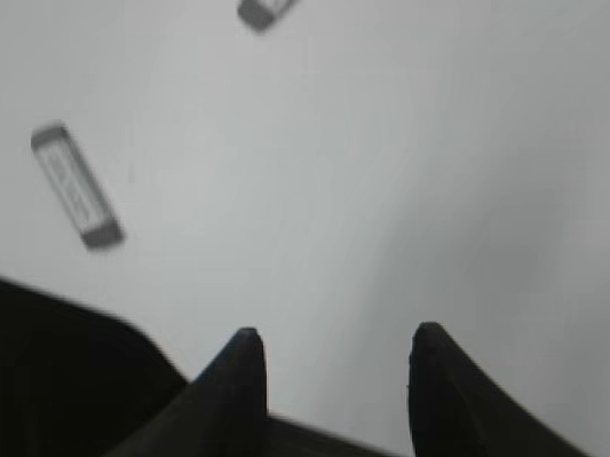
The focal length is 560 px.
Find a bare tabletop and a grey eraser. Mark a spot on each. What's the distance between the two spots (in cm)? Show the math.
Bare tabletop: at (459, 150), depth ~ 27.0 cm
Grey eraser: at (78, 186), depth ~ 25.1 cm
Difference in the image plane ~ 17.4 cm
Depth difference = 27.0 - 25.1 = 1.9 cm
Straight-line distance = sqrt(difference in the image plane**2 + depth difference**2) = sqrt(17.4**2 + 1.9**2) = 17.5 cm
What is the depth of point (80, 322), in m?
0.274
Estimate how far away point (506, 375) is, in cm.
29.0
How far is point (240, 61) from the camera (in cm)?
25.7
